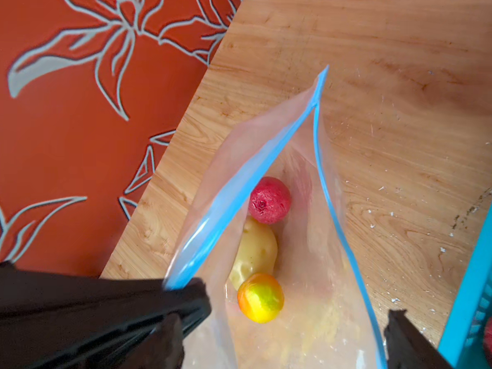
Input: In this picture, how far from the camera is the orange-red fruit @ (261, 298)?
Output: 30.7 cm
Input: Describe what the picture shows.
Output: A black gripper is at the edge of an open clear plastic bag with a blue rim, holding three roundish red, yellow and orange items, on a wooden surface beside a red patterned area.
Input: how far left or right do the fingers have to go to be in line with the point @ (269, 201)
Output: 1.7 cm to the left
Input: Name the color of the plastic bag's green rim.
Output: The rim is blue, not green.
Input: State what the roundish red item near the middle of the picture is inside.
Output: The roundish red item is inside a clear plastic bag.
